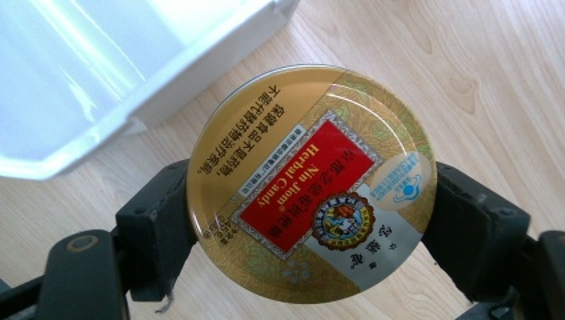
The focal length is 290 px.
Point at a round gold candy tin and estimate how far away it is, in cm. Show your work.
Pixel: (312, 178)
Edges: (188, 184), (435, 184)
Span in the image = 435 - 188 = 247 px
Actual span ~ 6.7 cm
Distance = focal length * actual span / span in the image = 290 * 6.7 / 247 = 7.9 cm
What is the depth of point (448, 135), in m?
0.26
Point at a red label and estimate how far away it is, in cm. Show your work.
Pixel: (328, 164)
Edges: (262, 235), (350, 141)
Span in the image = sqrt((350 - 262)**2 + (235 - 141)**2) = 129 px
Actual span ~ 3.4 cm
Distance = focal length * actual span / span in the image = 290 * 3.4 / 129 = 7.6 cm
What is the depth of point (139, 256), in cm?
6.8
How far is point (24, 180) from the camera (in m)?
0.23
